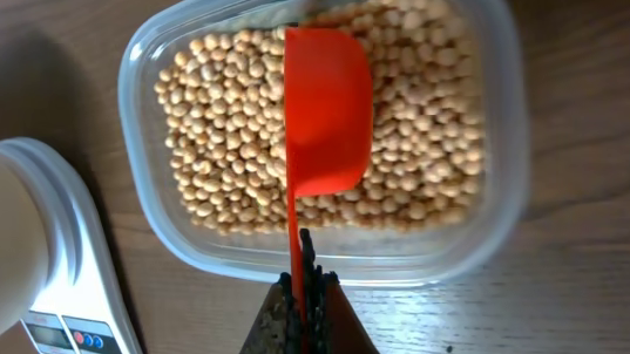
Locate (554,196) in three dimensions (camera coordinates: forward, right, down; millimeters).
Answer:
(175, 106, 9)

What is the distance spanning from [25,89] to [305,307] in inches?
13.81

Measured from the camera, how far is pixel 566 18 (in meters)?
0.158

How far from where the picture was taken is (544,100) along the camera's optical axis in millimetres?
168

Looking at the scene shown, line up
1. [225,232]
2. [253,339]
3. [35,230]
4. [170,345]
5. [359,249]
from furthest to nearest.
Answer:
1. [170,345]
2. [35,230]
3. [225,232]
4. [359,249]
5. [253,339]

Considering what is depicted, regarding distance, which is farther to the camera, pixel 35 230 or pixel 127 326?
pixel 127 326

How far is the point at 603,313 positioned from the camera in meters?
0.178

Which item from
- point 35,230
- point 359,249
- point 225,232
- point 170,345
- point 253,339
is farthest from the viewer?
point 170,345

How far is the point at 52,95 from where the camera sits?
0.297 metres

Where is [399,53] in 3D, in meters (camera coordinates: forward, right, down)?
(0.135, 0.029, -0.044)

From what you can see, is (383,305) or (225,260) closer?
(225,260)

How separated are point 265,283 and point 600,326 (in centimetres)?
17.8

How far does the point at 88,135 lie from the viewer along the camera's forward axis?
29.0cm

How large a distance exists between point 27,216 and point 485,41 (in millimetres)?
299

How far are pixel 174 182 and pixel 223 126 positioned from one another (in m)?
0.039

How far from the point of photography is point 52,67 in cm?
29.0

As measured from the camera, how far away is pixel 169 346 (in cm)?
31.1

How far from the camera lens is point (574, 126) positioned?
16.6 centimetres

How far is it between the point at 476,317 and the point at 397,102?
0.427 feet

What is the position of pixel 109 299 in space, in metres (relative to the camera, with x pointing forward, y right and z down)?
(0.300, -0.167, 0.100)

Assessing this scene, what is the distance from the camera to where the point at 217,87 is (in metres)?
0.165

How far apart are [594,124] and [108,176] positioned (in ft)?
1.010
